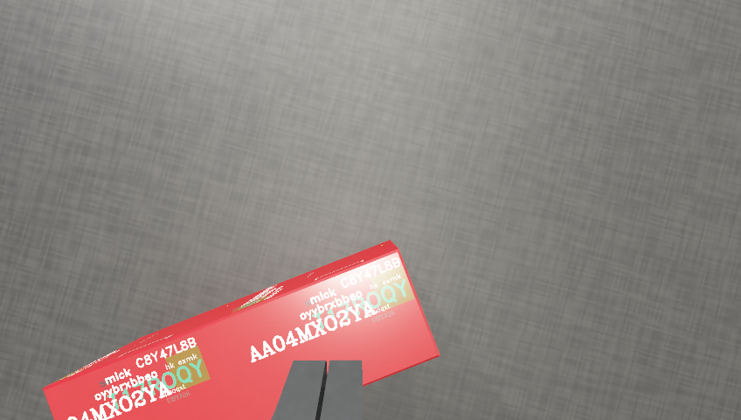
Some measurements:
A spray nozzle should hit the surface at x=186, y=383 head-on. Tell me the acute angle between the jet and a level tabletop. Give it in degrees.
90

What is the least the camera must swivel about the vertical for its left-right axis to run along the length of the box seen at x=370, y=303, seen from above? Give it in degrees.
21

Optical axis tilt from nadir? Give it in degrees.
1

